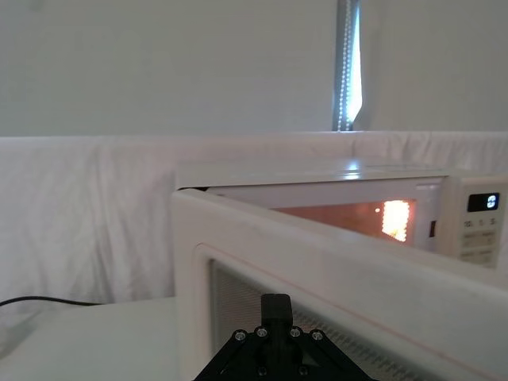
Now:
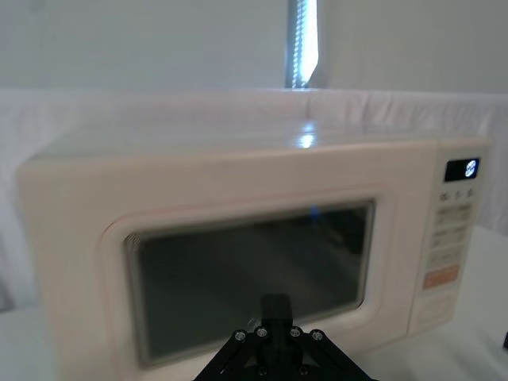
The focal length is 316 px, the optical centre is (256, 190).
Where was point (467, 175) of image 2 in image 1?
[488, 206]
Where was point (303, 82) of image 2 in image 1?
[348, 122]
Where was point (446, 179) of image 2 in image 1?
[469, 210]
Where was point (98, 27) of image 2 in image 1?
[182, 83]
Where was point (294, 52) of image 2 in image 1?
[340, 97]
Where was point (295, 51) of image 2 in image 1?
[341, 96]
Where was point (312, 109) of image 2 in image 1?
[357, 148]
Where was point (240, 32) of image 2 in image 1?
[293, 82]
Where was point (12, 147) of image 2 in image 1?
[125, 178]
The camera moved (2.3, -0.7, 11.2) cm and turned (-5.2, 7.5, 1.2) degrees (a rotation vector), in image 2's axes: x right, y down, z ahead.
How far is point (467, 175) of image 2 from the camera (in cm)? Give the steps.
In image 1: (488, 206)
Lens distortion: small
With the camera's turn undone = (488, 206) rotated by (5.2, -7.5, -1.2) degrees = (430, 173)
Disparity in x = 430 − 467 = -37 px
Pixels from centre = 430 − 256 = 174 px
Depth = (focal length × move right − pixels from centre × move ahead) ÷ disparity = (316 × 2.3 − 174 × 11.2) ÷ (-37) = (726.8 − 1948.8) ÷ (-37) = -1222 ÷ (-37) = 33.0 cm
